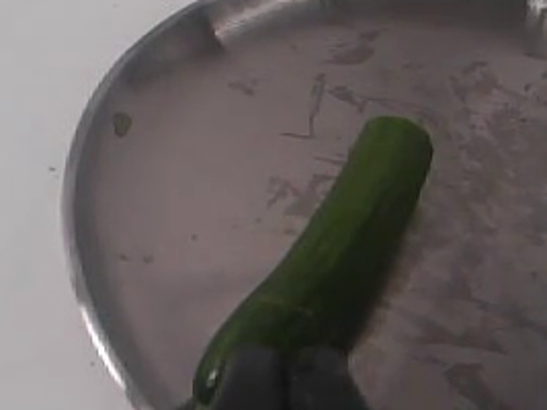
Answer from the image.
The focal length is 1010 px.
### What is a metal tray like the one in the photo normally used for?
Holding or serving food

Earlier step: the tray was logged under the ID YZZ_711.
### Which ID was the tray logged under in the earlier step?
YZZ_711

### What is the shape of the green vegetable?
Long and roughly cylindrical

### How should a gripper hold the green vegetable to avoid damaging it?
Grip it gently around the middle, without squeezing hard enough to bruise it.

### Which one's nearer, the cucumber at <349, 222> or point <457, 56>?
the cucumber at <349, 222>

